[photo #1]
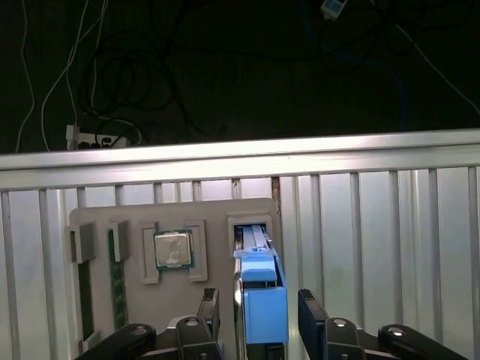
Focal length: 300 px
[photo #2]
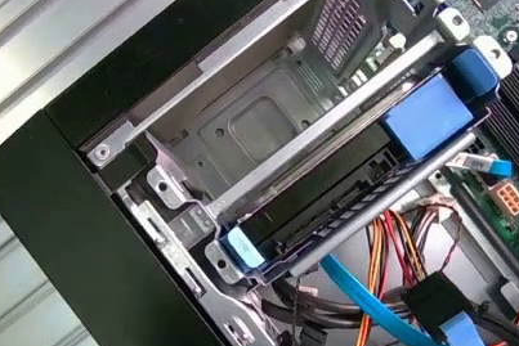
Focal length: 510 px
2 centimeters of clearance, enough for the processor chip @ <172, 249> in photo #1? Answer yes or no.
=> no
